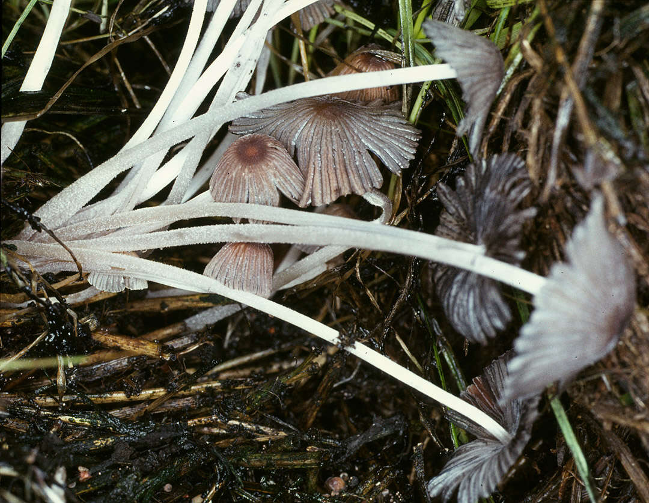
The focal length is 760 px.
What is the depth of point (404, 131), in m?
0.116
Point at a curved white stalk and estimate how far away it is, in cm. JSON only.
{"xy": [333, 235], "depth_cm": 10.4}
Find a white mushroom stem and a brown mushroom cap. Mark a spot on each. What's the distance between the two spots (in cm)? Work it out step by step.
White mushroom stem: pixel (258, 303), depth ≈ 11.3 cm
Brown mushroom cap: pixel (336, 143), depth ≈ 11.4 cm
Difference across the image ≈ 2.7 cm
Depth difference = 11.4 - 11.3 = 0.1 cm
Straight-line distance = √(difference across the image² + depth difference²) = √(2.7² + 0.1²) = 2.7 cm
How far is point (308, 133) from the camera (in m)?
0.115
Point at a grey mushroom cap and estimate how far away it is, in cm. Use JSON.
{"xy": [575, 310], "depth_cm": 8.8}
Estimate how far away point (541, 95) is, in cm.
10.1
